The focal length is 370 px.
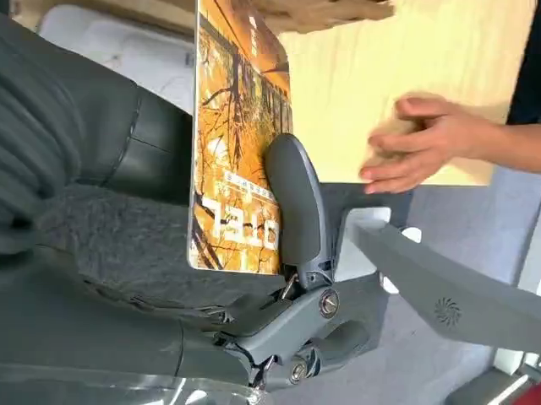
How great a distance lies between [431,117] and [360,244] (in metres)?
1.106

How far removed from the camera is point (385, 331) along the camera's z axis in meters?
1.984

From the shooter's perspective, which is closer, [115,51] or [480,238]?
[115,51]

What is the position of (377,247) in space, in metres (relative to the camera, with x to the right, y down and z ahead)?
(0.412, 0.174, 1.376)

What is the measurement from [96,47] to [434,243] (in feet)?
6.762

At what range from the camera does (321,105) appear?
344mm

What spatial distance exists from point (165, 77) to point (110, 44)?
3.4cm

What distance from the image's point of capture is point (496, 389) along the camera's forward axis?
292.4cm

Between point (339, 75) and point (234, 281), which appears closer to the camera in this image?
point (339, 75)

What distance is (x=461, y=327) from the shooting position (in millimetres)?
1124

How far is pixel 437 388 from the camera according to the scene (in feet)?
8.718

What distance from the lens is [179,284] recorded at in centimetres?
117.7

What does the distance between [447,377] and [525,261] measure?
1194 millimetres

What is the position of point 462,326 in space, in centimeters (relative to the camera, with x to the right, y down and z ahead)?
(61.8, 40.2, 112.0)

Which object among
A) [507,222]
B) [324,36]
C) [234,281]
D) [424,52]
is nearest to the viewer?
[324,36]

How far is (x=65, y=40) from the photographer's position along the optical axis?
20.9 centimetres

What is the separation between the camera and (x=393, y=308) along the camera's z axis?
6.448 ft

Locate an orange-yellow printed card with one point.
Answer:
(237,136)
